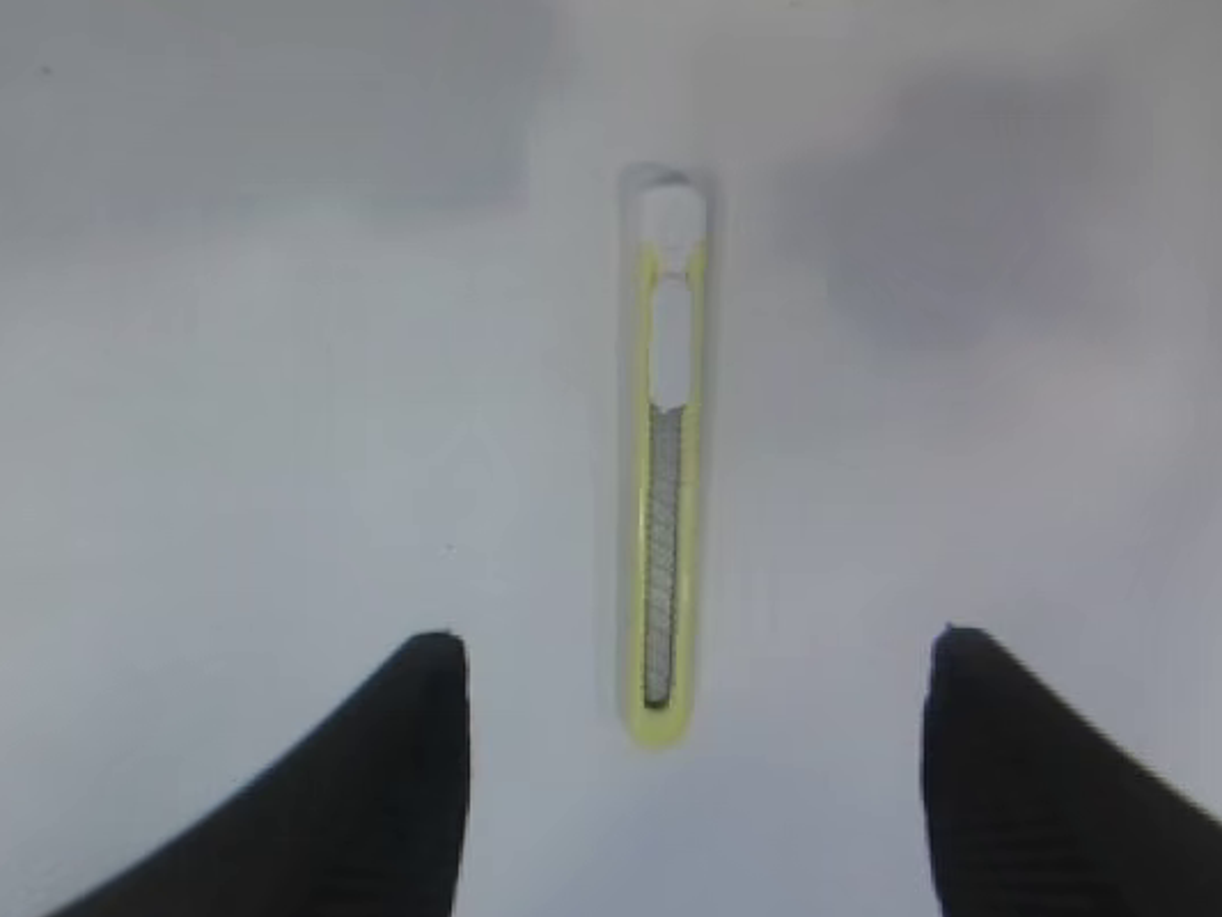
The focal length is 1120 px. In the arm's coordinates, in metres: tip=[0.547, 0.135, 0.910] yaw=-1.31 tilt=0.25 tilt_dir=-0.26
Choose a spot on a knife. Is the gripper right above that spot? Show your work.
Knife: at (666, 464)
Going straight down, the gripper lands at: (614, 459)
Gap right in the picture ≈ 0.011 m
Gap up in the picture ≈ -0.001 m
Picture right, in the arm's axes = (cos(yaw), sin(yaw)) = (cos(-1.31), sin(-1.31)) = (0.258, -0.966)
Picture up, in the arm's axes = (-sin(yaw), cos(yaw)) = (0.966, 0.258)
Move = gap right × picture right + gap up × picture up = 0.011 × (0.258, -0.966) + (-0.001) × (0.966, 0.258) = (0.002, -0.011) m
New position = tip + move = (0.547, 0.135) + (0.002, -0.011) = (0.549, 0.124) m
Length of the move = √(0.002² + (-0.011)²) = 0.011 m
Lined up (within 0.02 m)? 0.011 < 0.02, so yes
